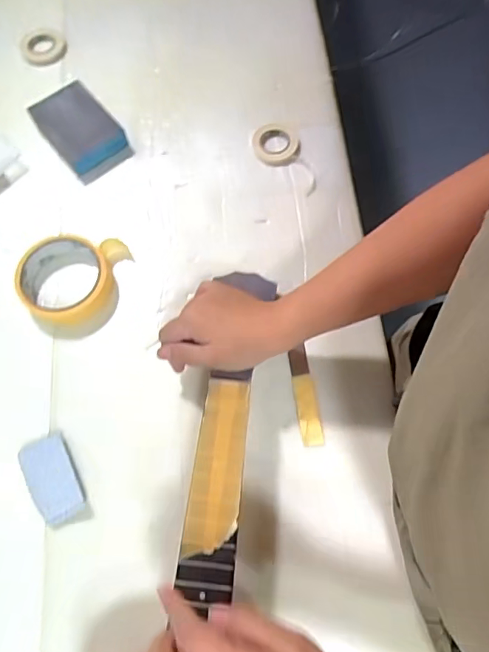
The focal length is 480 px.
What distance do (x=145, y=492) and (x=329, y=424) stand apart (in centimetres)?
17.8

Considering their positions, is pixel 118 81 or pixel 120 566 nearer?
pixel 120 566

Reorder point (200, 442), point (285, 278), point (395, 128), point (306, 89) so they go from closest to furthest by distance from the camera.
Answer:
point (200, 442)
point (285, 278)
point (306, 89)
point (395, 128)

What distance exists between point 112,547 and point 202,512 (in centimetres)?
11.1

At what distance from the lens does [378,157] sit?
1752 mm

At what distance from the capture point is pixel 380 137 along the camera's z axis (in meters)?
1.702

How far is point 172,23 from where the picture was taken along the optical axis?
67.4 cm

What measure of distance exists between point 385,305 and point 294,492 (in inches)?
7.26

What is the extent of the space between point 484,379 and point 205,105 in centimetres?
48.2

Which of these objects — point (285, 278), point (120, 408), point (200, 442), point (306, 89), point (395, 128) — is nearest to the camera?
point (200, 442)

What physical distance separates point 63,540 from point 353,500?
0.256 m

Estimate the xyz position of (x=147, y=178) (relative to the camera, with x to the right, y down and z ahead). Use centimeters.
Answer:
(-11.1, -16.9, 55.3)

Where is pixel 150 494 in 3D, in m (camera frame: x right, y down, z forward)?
(-0.085, 0.152, 0.435)

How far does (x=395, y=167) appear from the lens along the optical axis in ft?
5.902

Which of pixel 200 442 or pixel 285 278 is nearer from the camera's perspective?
pixel 200 442

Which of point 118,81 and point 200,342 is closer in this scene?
point 200,342

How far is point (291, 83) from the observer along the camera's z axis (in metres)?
0.574

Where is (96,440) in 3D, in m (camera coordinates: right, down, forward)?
(-0.139, 0.107, 0.452)

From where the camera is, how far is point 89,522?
42.3cm

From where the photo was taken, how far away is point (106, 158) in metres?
0.549

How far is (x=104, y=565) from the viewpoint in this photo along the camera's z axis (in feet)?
1.356

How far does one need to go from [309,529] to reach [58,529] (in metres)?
0.219

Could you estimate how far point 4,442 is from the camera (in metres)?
0.466
